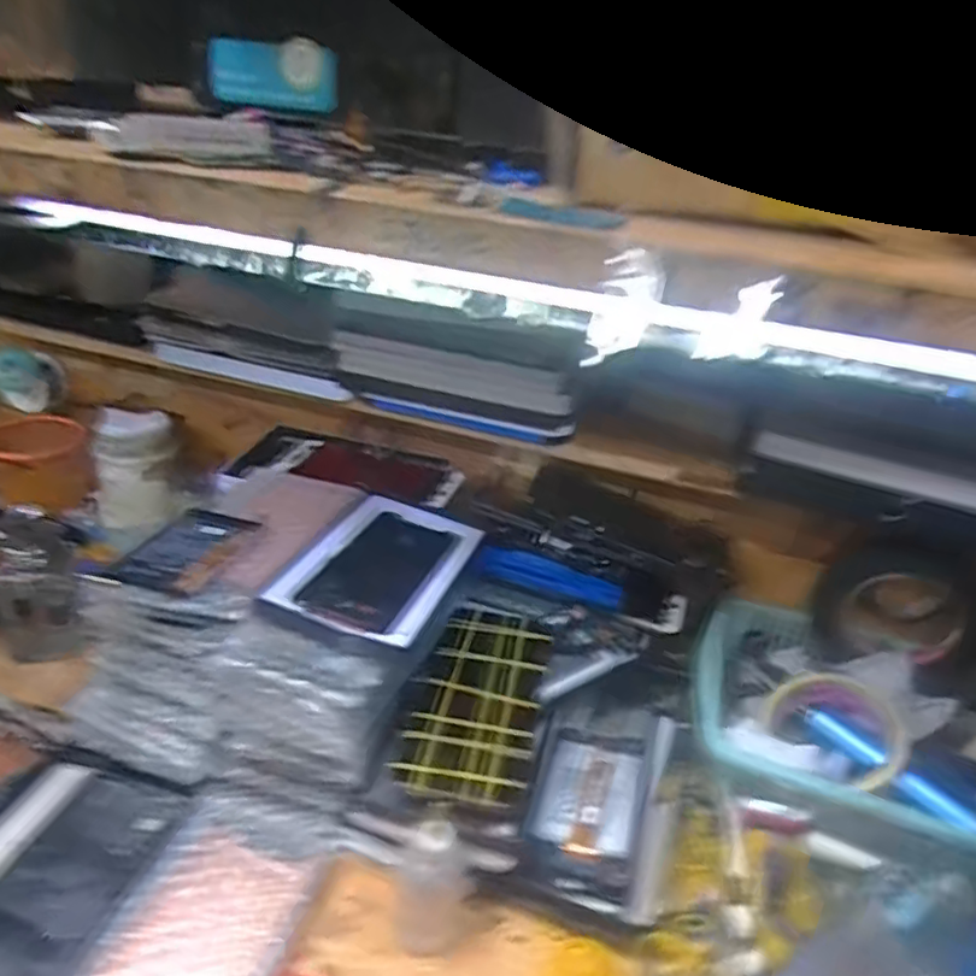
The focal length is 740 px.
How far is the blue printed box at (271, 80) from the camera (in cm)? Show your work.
Opposite edges: (206, 75), (337, 75)
True size across the line of sight ≈ 5.9 cm
Apparent size = 337 − 206 = 131 px
Distance = focal length × true size / apparent size = 740 × 5.9 / 131 = 33.3 cm
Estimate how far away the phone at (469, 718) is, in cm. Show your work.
Opposite edges: (492, 607), (451, 801)
True size across the line of sight ≈ 13.0 cm
Apparent size = √((492 − 451)² + (801 − 607)²) = 198 px
Distance = focal length × true size / apparent size = 740 × 13.0 / 198 = 48.6 cm
